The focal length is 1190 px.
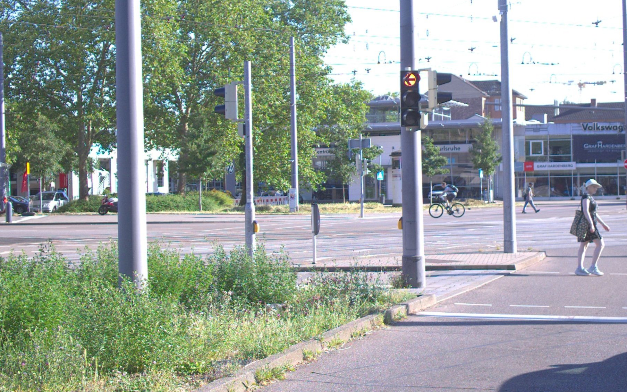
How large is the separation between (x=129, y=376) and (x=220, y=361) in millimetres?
1101

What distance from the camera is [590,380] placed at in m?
9.32

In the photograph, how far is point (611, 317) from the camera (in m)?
13.9

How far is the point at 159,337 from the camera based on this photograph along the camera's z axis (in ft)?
29.6

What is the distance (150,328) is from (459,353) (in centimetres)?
308

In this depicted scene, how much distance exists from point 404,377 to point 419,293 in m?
7.35

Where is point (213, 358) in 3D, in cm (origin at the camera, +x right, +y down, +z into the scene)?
(-79, 127, 937)

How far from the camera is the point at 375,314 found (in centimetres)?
1264

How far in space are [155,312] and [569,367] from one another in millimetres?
3537

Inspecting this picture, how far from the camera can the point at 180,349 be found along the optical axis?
9.02m

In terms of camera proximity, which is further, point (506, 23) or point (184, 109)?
point (184, 109)

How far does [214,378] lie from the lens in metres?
8.80

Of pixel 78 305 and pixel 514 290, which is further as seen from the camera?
pixel 514 290

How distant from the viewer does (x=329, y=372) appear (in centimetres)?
955

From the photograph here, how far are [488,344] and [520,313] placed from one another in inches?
120

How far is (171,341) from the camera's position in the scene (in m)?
8.98

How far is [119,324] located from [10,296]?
1.73 metres

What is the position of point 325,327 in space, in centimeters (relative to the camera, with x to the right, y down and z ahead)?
(12, 121, 1099)

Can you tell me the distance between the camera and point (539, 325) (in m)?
13.0

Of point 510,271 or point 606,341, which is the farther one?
point 510,271

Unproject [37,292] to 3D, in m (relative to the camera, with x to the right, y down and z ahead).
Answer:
(-2.38, 0.82, 10.27)

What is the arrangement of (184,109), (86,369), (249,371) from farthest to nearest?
(184,109) > (249,371) > (86,369)

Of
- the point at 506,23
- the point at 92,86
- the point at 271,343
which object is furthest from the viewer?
the point at 92,86
